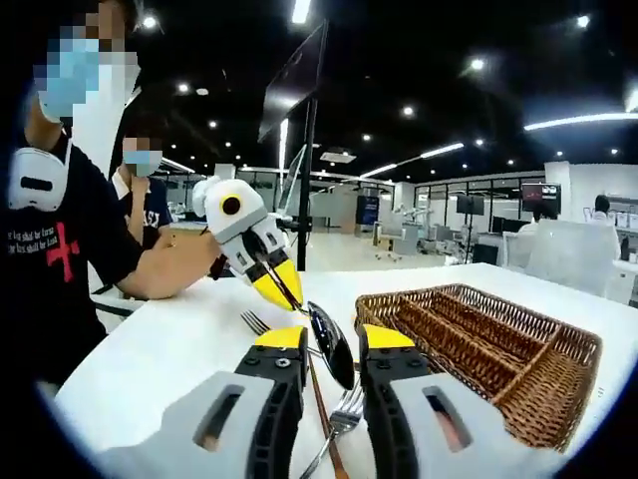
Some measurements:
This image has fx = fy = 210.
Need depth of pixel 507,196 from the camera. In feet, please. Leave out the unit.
13.3
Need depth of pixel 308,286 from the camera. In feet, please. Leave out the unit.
1.6
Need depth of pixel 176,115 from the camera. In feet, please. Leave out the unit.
9.6
